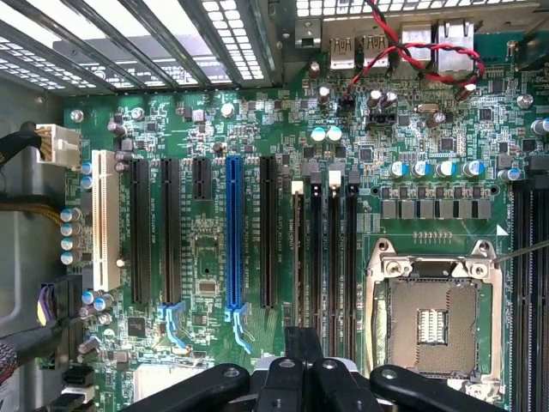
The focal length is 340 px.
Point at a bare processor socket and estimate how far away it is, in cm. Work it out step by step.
Pixel: (433, 322)
Opposite edges: (365, 314), (501, 316)
Size in the image = sqrt((501 - 365)^2 + (316 - 314)^2) = 136 px
Real size: about 7.7 cm
Depth = focal length * real size / size in the image = 340 * 7.7 / 136 = 19.2 cm
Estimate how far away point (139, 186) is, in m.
0.205
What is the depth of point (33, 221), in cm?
20.3
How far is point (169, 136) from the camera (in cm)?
21.4
